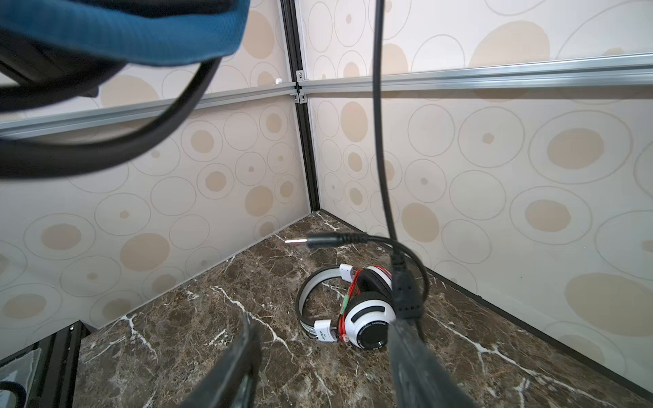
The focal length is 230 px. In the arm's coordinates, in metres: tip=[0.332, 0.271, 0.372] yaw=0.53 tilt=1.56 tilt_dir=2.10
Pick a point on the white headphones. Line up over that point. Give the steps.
White headphones: at (366, 316)
Where the gripper would land: below the picture
Offset right in the picture ~ 0.052 m
Offset up in the picture ~ 0.209 m
Picture right, in the arm's axes = (cos(yaw), sin(yaw)) = (cos(0.53), sin(0.53)) = (0.863, 0.506)
Picture up, in the arm's axes = (-sin(yaw), cos(yaw)) = (-0.506, 0.863)
Move = offset right * picture right + offset up * picture up = 0.052 * (0.863, 0.506) + 0.209 * (-0.506, 0.863) = (-0.061, 0.207) m
Goal = tip + move = (0.332, 0.271) + (-0.061, 0.207) = (0.271, 0.478) m
Distance to move = sqrt((-0.061)**2 + 0.207**2) = 0.216 m
Lined up before the move (within 0.02 m)? 0.216 >= 0.02, so no
